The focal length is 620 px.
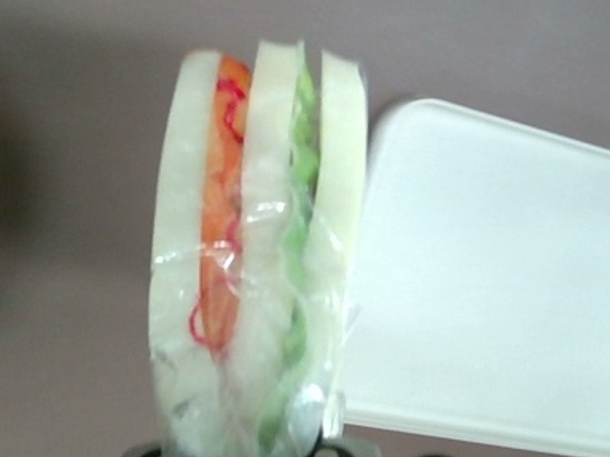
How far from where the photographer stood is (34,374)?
1.550ft

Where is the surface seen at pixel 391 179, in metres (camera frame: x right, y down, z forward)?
(0.062, -0.036, 0.440)

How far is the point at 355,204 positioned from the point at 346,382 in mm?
375

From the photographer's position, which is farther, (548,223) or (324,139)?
(548,223)

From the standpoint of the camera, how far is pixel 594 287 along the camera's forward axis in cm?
48.9

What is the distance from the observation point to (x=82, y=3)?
38.7 cm

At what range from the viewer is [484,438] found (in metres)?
0.53

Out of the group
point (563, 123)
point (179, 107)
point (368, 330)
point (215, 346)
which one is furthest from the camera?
point (368, 330)

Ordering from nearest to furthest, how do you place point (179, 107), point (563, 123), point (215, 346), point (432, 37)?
point (215, 346)
point (179, 107)
point (432, 37)
point (563, 123)

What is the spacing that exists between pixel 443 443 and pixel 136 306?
28.1 cm

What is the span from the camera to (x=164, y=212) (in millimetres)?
137

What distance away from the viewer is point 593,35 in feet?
1.38

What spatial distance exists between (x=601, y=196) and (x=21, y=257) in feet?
1.40

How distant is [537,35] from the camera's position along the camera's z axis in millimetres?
417

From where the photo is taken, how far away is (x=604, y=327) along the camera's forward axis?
50.3cm

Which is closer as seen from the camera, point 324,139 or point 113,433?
point 324,139

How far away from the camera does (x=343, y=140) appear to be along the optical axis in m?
0.15

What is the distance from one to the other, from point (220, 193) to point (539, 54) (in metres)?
0.36

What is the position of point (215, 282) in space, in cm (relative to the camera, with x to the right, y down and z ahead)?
(-1.9, 1.1, 13.1)

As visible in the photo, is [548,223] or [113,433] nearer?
[548,223]

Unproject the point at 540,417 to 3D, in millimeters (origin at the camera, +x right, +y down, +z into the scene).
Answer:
(204, 164, 528)

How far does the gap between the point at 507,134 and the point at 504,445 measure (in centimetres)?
27.6

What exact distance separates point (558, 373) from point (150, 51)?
409 millimetres
